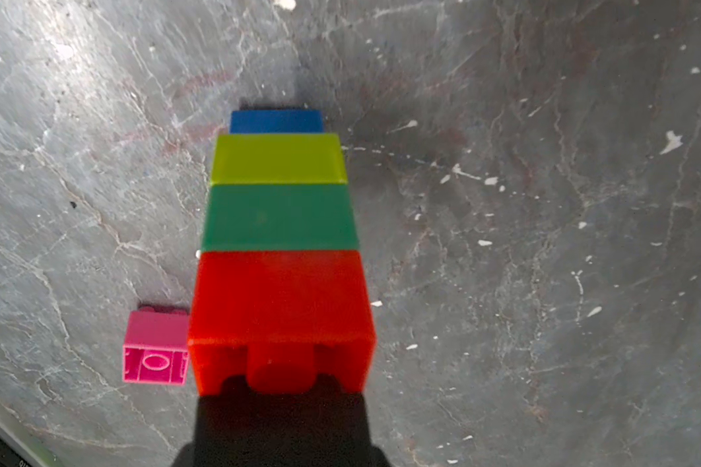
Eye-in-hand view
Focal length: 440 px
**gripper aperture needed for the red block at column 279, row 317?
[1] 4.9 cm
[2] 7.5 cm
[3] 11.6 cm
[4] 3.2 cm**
[4] 3.2 cm

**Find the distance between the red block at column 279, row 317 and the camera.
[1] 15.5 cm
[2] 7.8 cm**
[2] 7.8 cm

